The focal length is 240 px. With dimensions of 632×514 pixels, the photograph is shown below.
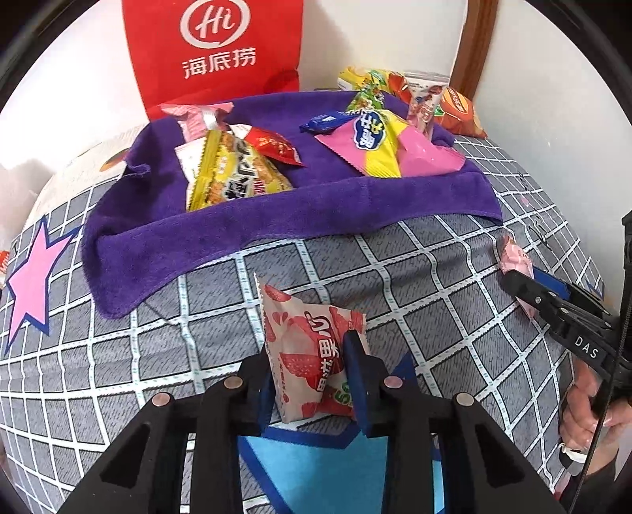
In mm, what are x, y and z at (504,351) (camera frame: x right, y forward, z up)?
(144, 132, -57)

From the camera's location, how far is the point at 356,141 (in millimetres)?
192

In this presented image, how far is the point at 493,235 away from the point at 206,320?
25.3cm

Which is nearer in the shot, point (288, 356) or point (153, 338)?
point (288, 356)

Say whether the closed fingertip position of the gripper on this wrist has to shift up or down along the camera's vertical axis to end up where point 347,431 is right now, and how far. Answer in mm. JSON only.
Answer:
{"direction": "down", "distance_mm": 50}

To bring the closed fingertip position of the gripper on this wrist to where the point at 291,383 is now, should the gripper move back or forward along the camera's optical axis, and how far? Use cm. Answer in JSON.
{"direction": "back", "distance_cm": 3.9}

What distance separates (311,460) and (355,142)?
0.782ft

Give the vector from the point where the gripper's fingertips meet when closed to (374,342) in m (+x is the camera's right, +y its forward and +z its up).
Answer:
(0.038, 0.008, -0.006)

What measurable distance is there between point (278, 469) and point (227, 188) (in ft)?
0.545

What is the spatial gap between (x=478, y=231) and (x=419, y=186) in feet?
0.267

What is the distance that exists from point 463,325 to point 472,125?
378 millimetres

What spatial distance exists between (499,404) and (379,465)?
0.093 meters

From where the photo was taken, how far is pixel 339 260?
0.163 m

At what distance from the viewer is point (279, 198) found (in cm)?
14.2

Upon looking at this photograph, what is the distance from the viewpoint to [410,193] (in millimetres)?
167

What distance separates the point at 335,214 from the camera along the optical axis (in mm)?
157

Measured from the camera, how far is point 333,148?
199mm

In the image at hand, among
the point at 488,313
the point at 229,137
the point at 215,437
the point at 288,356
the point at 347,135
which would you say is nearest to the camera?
the point at 215,437

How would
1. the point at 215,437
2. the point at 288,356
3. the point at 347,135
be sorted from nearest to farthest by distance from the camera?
the point at 215,437, the point at 288,356, the point at 347,135

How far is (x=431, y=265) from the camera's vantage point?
163 mm

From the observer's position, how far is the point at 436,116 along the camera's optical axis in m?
0.273

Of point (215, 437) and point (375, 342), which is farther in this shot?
point (375, 342)

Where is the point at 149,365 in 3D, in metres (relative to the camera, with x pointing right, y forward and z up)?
(-0.098, 0.116, -0.055)

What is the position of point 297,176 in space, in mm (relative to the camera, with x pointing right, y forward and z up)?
(-13, 201, 86)

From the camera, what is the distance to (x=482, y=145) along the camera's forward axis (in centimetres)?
30.8

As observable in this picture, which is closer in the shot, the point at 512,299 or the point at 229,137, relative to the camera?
the point at 229,137

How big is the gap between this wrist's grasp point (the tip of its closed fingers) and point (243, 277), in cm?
5.8
